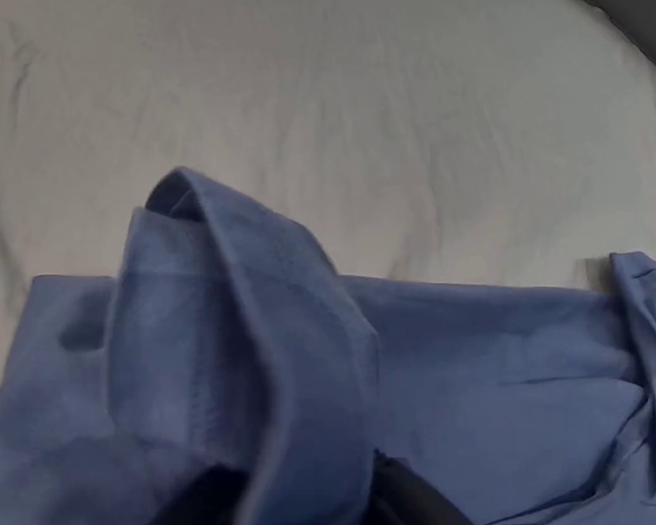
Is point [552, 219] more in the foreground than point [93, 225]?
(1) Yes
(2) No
2
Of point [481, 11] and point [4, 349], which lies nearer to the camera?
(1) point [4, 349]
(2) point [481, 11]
1
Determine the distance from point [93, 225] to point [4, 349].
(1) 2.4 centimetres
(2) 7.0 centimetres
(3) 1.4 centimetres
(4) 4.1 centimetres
2
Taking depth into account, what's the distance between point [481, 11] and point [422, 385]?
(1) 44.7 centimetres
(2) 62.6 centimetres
1
